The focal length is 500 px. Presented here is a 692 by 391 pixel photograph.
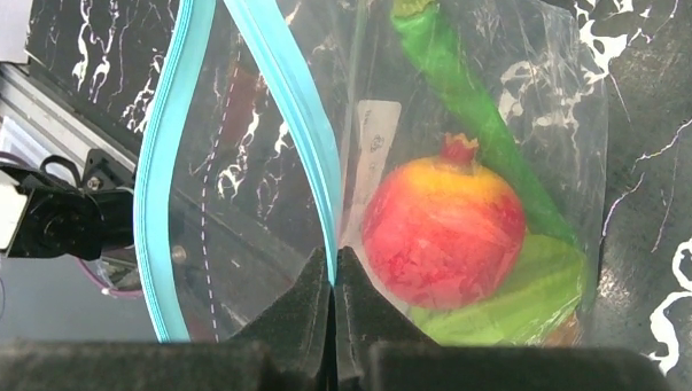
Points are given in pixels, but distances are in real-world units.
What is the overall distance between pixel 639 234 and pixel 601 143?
0.059 metres

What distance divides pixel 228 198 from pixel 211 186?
0.079ft

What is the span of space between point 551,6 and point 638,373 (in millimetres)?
327

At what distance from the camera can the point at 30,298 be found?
2.203ft

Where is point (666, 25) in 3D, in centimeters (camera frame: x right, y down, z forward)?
(18.3, -9.7, 28.4)

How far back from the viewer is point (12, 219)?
38.8 centimetres

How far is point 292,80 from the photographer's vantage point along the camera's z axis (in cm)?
12.0

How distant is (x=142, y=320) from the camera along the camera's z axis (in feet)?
1.808

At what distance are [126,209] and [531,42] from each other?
0.395 meters

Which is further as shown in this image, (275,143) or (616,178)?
(275,143)

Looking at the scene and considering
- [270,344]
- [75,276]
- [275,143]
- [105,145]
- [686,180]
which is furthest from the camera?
[75,276]

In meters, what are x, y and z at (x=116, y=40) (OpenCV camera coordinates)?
(-0.246, -0.166, 0.525)

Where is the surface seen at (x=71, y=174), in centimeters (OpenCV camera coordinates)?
(-32.8, -2.5, 58.6)

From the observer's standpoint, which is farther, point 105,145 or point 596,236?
point 105,145

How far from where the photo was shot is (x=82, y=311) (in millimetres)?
610

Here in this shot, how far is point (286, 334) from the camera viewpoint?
8.2 centimetres

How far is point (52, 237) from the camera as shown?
41.4cm

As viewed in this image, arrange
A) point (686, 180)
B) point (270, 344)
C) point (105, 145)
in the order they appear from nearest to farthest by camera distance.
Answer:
point (270, 344)
point (686, 180)
point (105, 145)

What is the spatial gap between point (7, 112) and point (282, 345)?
74.2 cm

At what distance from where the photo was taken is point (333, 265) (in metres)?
0.121

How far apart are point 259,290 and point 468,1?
0.990 ft

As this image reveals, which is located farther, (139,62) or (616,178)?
(139,62)

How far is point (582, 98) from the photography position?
30.9cm
